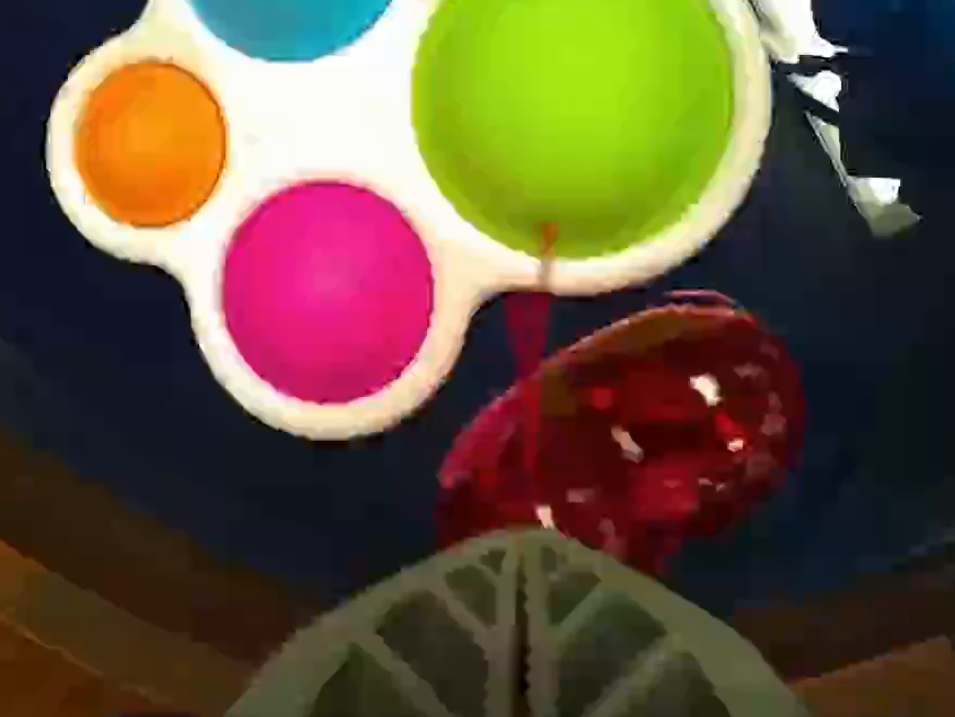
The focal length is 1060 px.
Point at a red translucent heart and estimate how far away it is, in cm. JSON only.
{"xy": [664, 419], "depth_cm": 15.8}
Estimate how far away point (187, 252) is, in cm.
21.0
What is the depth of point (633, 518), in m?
0.155
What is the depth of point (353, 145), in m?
0.204
